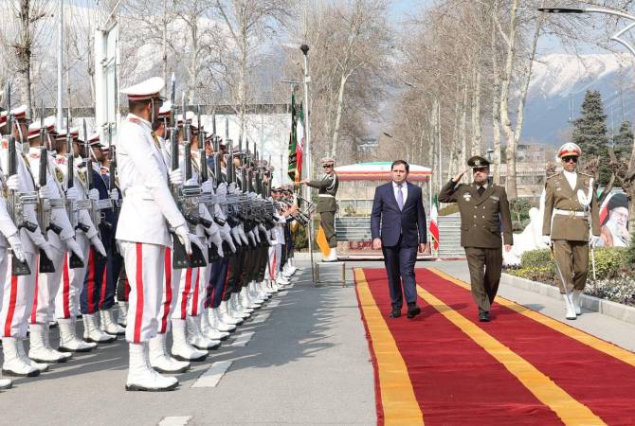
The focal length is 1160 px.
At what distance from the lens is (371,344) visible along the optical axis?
1094 centimetres

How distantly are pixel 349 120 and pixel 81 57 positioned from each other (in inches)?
1231

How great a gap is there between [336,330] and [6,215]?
4.72 m

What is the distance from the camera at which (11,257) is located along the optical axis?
8.86 metres

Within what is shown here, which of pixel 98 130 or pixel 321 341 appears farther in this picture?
pixel 98 130

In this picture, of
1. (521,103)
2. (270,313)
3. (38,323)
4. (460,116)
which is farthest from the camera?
(460,116)

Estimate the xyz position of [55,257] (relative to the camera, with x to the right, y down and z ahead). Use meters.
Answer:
(-2.28, 0.38, 10.09)

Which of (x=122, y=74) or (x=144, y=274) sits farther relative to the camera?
(x=122, y=74)

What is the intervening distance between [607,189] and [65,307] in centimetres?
2440

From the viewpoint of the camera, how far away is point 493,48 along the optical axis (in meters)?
46.3

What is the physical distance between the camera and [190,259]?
351 inches

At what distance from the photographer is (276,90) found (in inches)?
2921

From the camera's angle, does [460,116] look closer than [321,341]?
No

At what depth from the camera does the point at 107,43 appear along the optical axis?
18.7m

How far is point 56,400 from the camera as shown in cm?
794

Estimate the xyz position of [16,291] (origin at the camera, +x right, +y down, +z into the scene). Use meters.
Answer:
(-2.35, 0.61, 9.03)

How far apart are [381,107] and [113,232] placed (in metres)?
64.5

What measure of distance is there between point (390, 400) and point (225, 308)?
5.53m

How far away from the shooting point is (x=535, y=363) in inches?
375

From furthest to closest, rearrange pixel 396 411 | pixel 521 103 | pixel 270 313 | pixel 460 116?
pixel 460 116
pixel 521 103
pixel 270 313
pixel 396 411

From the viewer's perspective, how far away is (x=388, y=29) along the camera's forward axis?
66562 millimetres

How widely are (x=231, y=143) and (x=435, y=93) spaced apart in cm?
5993

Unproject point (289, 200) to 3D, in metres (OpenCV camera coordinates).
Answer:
(-0.55, -0.25, 22.75)
